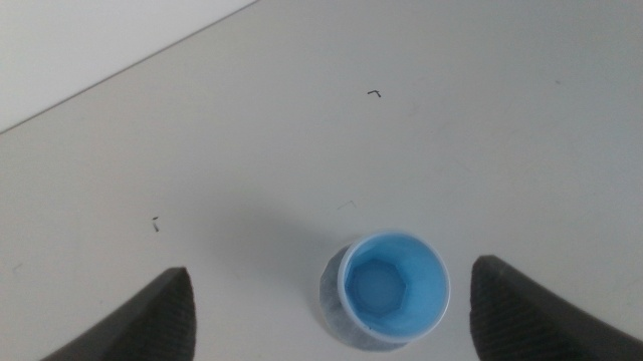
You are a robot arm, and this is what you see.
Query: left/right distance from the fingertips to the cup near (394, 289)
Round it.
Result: It comes to 0.05 metres to the right.
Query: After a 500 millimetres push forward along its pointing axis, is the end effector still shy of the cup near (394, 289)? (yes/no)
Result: no
